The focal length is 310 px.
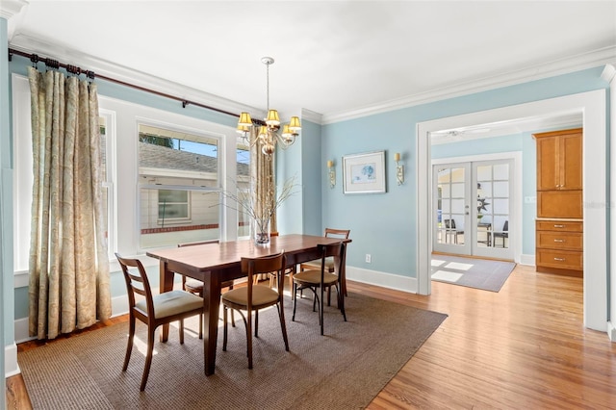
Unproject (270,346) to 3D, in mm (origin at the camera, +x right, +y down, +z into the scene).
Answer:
(-309, 1184, 2625)

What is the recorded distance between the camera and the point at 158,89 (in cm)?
358

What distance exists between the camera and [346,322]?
3.10 metres

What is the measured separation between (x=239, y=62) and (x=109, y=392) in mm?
2870

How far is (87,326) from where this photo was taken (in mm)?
2928

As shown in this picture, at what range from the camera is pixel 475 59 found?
3.05 metres

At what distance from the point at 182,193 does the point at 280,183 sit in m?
1.55

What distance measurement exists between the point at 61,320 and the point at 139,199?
1343 mm

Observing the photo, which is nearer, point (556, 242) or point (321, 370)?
point (321, 370)

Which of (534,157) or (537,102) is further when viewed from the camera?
(534,157)

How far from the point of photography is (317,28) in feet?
8.25

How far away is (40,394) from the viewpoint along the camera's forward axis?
2016 mm

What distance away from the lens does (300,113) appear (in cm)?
462

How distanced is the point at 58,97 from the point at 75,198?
2.91ft

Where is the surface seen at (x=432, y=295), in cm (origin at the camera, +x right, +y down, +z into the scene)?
(156, 114, 394)

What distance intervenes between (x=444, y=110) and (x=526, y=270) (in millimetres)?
3328

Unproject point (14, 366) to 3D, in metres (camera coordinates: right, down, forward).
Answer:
(-2.10, 1.15, 2.25)

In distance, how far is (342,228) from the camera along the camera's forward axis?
15.9 feet

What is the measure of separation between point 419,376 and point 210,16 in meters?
3.03

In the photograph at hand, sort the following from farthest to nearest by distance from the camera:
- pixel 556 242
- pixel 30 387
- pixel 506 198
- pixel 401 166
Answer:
pixel 506 198 > pixel 556 242 > pixel 401 166 > pixel 30 387

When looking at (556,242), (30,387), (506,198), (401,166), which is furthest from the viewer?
(506,198)

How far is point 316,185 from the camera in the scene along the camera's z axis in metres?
4.97
